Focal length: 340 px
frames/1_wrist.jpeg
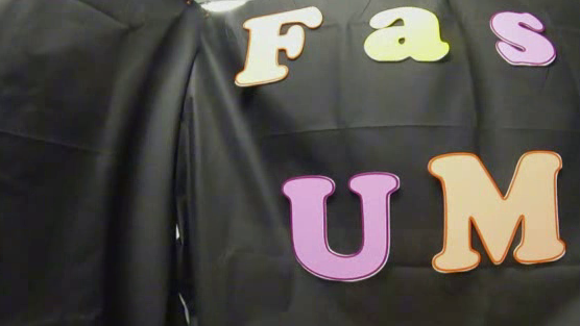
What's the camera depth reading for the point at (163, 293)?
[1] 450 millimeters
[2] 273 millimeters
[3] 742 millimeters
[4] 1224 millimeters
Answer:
3
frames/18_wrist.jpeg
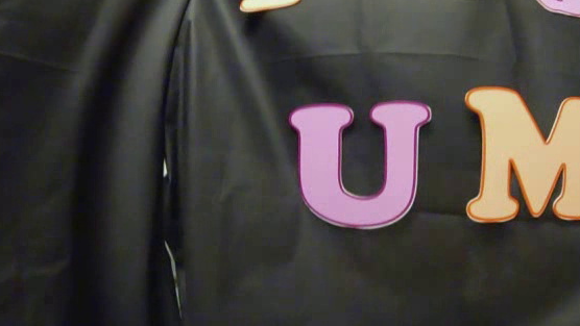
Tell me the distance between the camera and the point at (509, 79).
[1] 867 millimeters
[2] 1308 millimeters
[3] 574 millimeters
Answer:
3
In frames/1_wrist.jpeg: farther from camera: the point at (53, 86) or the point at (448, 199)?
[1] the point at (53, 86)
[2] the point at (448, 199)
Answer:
2
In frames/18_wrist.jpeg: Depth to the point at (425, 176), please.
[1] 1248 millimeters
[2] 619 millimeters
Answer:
2
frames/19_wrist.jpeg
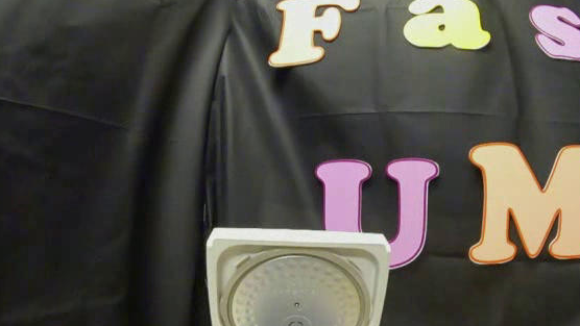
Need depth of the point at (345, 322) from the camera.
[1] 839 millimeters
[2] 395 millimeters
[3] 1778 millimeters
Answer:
2
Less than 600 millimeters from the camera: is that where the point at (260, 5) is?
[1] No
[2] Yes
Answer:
1
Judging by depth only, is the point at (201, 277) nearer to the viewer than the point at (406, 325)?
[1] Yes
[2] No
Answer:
2
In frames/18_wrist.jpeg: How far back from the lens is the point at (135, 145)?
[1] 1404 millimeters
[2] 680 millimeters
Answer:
2
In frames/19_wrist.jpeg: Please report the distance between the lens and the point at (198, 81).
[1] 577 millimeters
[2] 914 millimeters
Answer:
2
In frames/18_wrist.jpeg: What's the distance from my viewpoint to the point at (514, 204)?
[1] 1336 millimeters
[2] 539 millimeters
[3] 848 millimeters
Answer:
2
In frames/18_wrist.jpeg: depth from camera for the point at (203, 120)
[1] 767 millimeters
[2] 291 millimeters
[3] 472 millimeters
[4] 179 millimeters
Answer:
1
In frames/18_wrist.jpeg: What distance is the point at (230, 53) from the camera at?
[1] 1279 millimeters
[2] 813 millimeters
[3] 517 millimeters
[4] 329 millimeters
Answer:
2
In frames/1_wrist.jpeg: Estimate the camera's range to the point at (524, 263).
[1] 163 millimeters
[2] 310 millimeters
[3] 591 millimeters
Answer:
3
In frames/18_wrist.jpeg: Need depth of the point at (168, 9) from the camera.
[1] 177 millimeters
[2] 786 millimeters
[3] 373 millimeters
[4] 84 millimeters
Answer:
2
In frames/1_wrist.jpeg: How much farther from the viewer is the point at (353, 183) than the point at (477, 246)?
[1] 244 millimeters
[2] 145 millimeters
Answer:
2
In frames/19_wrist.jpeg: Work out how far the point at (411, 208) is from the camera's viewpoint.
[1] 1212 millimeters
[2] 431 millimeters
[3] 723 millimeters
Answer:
3
